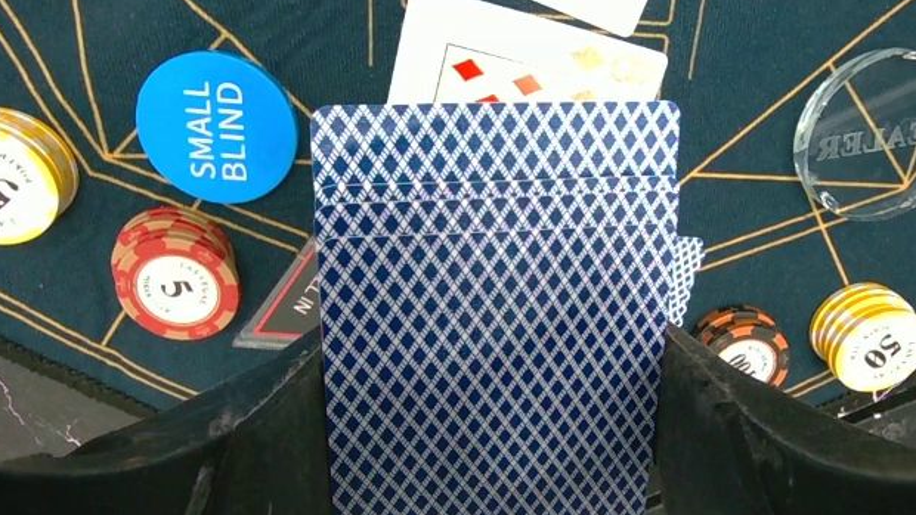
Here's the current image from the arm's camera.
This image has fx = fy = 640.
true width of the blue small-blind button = 0.050 meters.
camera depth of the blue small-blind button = 0.204 meters.
